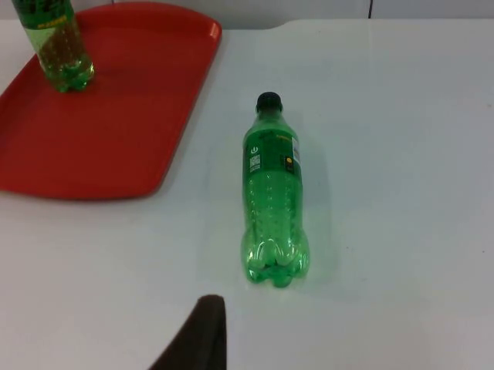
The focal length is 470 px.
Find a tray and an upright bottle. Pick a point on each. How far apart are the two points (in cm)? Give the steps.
Tray: at (101, 131), depth ≈ 58.9 cm
Upright bottle: at (55, 42), depth ≈ 58.5 cm
Difference across the image ≈ 12.2 cm
Depth difference = 58.9 - 58.5 = 0.4 cm
Straight-line distance = √(difference across the image² + depth difference²) = √(12.2² + 0.4²) = 12.2 cm
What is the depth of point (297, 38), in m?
0.70
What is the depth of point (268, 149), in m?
0.47
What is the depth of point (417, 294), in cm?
42.2
